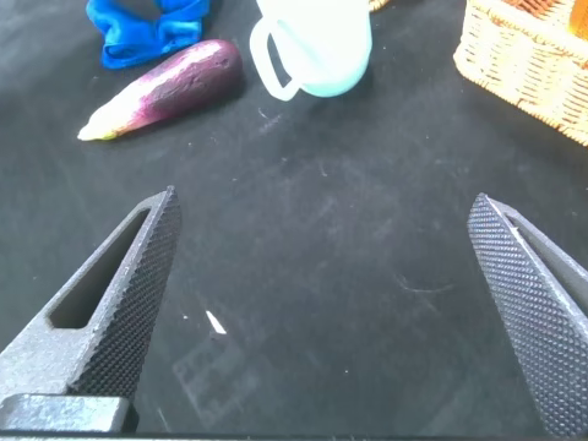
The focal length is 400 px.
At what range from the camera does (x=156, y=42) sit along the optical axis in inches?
15.32

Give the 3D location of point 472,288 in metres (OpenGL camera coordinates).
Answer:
(0.111, -0.042, -0.246)

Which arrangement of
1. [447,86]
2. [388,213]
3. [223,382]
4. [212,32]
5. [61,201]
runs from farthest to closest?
[212,32] → [61,201] → [447,86] → [388,213] → [223,382]

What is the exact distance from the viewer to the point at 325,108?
33.0cm

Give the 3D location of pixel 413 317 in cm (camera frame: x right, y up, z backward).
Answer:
(7.4, -6.1, -24.6)

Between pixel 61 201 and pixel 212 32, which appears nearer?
pixel 61 201

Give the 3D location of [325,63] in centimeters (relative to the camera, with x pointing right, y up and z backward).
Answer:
(2.3, 11.8, -29.8)

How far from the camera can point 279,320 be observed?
0.265 meters

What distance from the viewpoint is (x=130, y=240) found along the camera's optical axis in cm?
10.8

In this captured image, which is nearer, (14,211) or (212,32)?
(14,211)

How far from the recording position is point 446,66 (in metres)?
0.317

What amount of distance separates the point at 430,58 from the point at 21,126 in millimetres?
414

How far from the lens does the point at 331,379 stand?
24.2 cm

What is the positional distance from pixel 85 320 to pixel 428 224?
0.228 m

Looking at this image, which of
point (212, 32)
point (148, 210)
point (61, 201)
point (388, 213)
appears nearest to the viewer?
point (148, 210)

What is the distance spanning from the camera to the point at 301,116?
332 millimetres

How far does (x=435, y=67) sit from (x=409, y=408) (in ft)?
0.830

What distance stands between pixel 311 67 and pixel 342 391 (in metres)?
0.228

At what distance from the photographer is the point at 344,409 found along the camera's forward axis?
9.17 inches

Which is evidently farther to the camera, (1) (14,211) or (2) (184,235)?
(1) (14,211)

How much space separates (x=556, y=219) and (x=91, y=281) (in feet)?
0.874

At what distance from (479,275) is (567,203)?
74mm

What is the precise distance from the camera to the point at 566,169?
0.261 meters
